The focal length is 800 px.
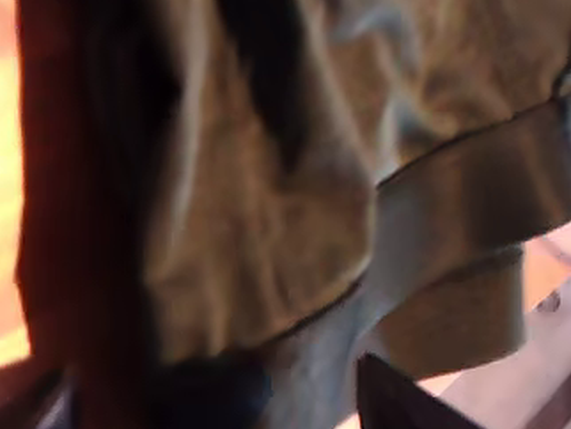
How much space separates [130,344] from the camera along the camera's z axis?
16.8 centimetres

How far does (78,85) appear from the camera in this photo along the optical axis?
0.153 m

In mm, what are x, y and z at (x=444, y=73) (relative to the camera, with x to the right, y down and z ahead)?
(44, -39, 229)

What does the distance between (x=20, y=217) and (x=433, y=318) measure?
12.9cm

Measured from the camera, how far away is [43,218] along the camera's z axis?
5.91 inches

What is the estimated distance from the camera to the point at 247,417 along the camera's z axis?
148 mm

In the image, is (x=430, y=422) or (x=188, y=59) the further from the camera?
(x=188, y=59)

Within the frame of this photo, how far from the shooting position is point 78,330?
15.8cm

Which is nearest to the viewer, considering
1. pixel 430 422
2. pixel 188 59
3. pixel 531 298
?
pixel 430 422

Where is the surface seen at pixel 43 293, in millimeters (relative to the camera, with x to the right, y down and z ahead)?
(-47, 15, 151)

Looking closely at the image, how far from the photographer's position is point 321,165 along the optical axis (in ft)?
0.546

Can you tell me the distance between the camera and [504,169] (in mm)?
240

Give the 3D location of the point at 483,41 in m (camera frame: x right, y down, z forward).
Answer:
(0.057, -0.050, 0.241)

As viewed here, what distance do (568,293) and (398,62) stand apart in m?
0.161

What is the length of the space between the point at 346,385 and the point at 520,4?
0.440ft

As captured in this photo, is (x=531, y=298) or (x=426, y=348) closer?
(x=426, y=348)

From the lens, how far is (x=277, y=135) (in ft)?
0.535

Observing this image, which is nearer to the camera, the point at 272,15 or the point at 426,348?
the point at 272,15

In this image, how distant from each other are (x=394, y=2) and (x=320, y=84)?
52 mm

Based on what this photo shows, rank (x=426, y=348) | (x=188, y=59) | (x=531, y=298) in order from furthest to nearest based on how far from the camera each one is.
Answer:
(x=531, y=298) → (x=426, y=348) → (x=188, y=59)

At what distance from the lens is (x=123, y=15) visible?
0.143 metres

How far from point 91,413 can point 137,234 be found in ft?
0.141

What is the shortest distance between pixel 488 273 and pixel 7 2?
6.21 inches
